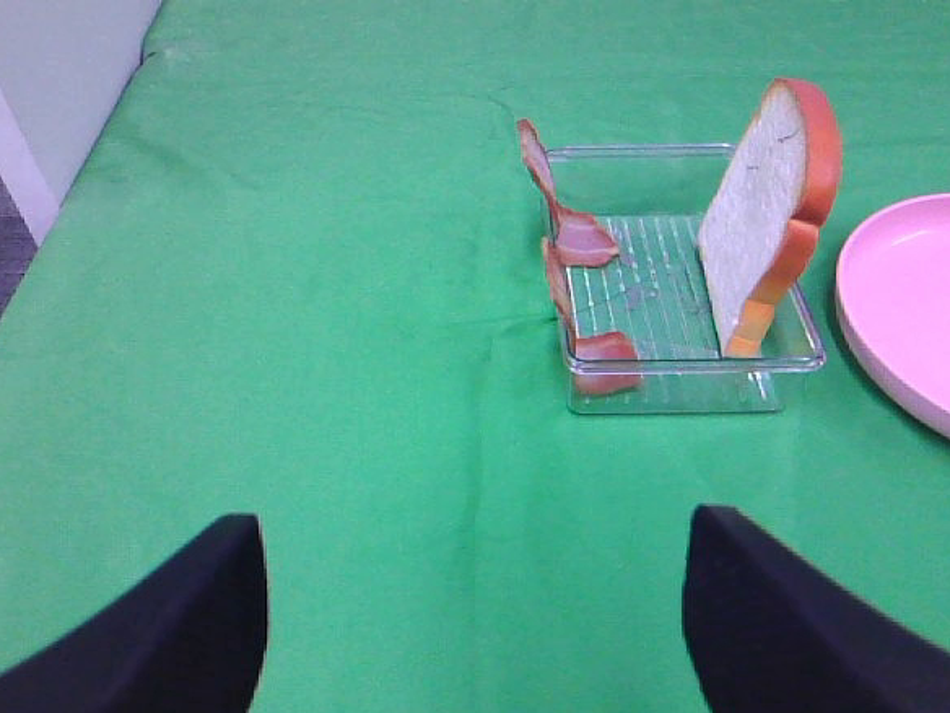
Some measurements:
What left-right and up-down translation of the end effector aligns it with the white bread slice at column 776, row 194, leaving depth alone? Needs 0.163 meters to the right and 0.002 meters up to point at the white bread slice at column 776, row 194.
